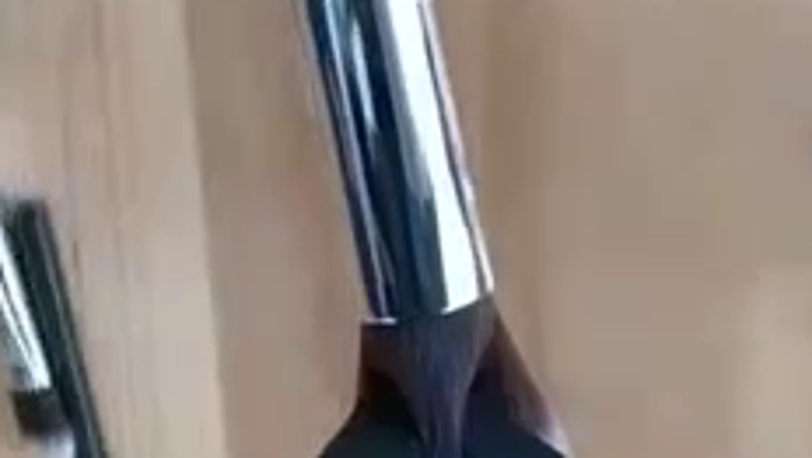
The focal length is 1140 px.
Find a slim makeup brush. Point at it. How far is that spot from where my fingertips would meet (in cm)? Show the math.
Where the fingertips would meet: at (444, 433), depth ≈ 10.9 cm
Slim makeup brush: at (400, 166), depth ≈ 9.7 cm
Ahead = object depth − fingertip depth = 9.7 − 10.9 = -1.2 cm
Right of the fingertips ≈ -0.5 cm
Down from the fingertips ≈ -2.5 cm
Total distance = √(ahead² + right² + down²) = √((-1.2)² + (-0.5)² + (-2.5)²) = 2.8 cm
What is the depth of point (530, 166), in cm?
17.9
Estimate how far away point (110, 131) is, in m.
0.17
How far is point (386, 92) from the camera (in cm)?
9.6
